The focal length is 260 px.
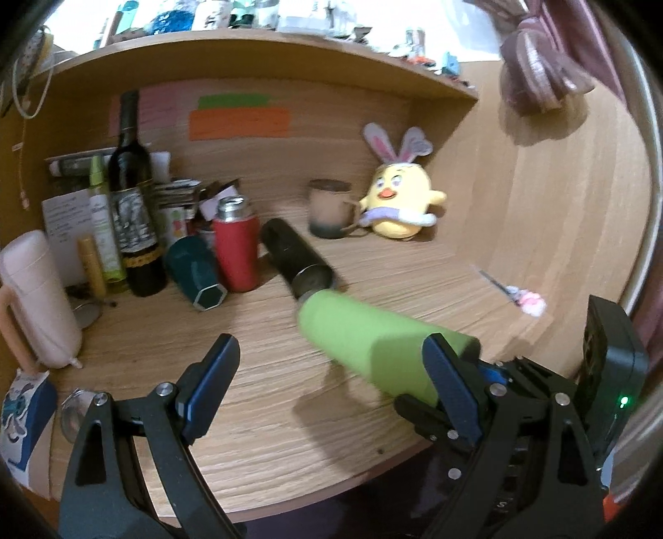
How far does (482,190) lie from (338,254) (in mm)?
324

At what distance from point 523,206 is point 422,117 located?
0.333m

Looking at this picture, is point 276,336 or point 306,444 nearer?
point 306,444

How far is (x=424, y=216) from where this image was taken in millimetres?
498

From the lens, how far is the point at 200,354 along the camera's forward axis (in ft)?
0.780

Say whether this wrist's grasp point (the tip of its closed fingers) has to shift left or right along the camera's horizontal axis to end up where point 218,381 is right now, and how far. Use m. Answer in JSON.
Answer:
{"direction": "left", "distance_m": 0.044}

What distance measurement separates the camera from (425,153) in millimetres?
525

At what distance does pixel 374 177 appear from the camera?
22.23 inches

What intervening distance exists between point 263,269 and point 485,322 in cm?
35.9

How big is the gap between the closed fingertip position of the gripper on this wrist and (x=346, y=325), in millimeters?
84

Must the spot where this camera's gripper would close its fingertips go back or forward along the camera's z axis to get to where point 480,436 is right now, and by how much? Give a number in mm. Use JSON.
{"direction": "back", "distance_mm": 76}

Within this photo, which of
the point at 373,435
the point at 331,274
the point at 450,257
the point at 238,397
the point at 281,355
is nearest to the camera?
the point at 373,435

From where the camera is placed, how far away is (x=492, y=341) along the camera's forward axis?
28.4cm

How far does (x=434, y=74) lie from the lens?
311 mm

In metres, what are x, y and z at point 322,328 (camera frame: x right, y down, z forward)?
(-0.009, 0.054, 0.231)

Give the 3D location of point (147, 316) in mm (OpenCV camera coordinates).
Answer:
(-247, 61, 273)

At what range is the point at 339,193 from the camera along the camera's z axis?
491mm

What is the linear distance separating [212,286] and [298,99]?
0.413 m

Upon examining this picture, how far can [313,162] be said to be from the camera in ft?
1.742

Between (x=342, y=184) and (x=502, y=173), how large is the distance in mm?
332

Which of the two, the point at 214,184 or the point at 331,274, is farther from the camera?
the point at 214,184

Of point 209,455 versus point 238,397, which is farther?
point 238,397

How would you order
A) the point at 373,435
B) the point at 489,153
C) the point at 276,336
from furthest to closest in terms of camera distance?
the point at 489,153
the point at 276,336
the point at 373,435

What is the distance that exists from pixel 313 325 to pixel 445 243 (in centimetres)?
43.9

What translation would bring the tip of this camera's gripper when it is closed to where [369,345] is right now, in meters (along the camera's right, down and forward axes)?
(0.029, 0.023, 0.056)

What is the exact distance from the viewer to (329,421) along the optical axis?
18.9 centimetres

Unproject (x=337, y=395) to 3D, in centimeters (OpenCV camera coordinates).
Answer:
(0.6, 11.5, 21.5)
